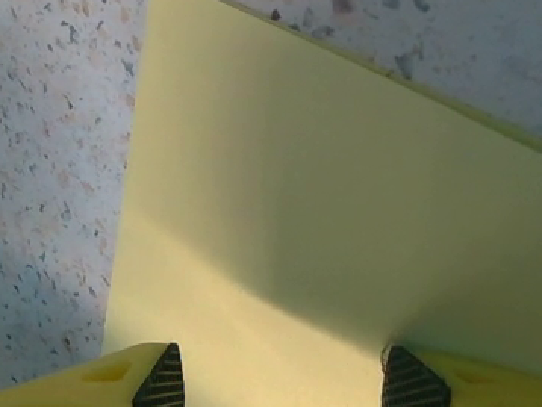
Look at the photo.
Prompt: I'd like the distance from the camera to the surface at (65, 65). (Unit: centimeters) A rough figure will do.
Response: ~12 cm.

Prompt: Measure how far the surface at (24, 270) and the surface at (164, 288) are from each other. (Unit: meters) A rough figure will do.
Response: ~0.06 m.

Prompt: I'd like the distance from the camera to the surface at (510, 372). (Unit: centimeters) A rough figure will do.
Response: ~8 cm.

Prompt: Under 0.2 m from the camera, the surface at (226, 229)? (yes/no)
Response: Yes.

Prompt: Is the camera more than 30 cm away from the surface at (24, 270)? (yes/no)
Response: No.

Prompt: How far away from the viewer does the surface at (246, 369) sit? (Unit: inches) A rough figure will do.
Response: ~5 in.

